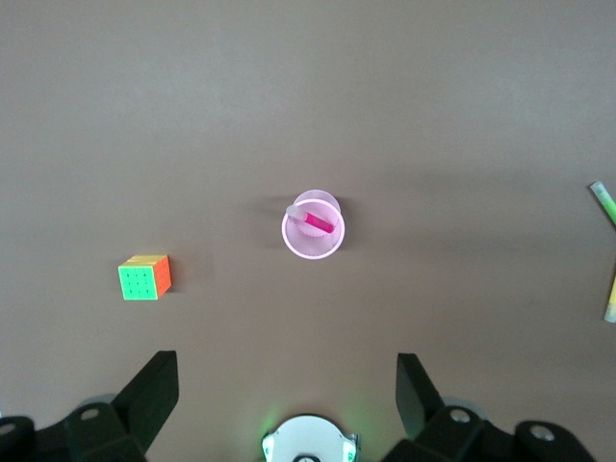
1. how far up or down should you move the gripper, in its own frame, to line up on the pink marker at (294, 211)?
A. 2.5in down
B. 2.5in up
B
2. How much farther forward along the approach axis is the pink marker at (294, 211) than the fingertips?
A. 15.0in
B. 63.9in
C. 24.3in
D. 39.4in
A
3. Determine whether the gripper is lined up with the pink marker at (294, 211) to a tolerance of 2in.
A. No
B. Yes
A
